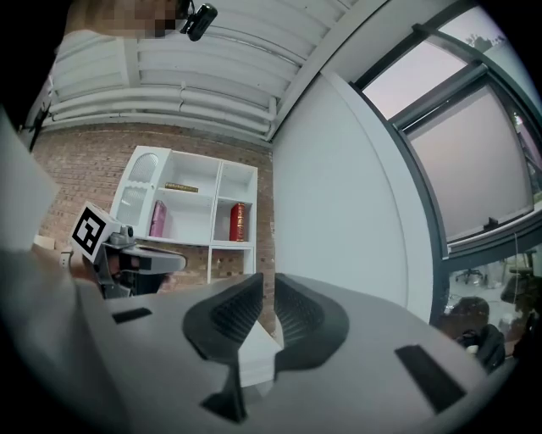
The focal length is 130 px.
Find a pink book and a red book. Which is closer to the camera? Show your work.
Pink book: at (157, 219), depth: about 65.4 cm
Red book: at (239, 222), depth: about 84.4 cm
Compare the depths: 65.4 < 84.4
Closer: pink book
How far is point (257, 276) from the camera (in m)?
0.101
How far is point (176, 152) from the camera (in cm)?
76.6
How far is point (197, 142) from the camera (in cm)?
117.1
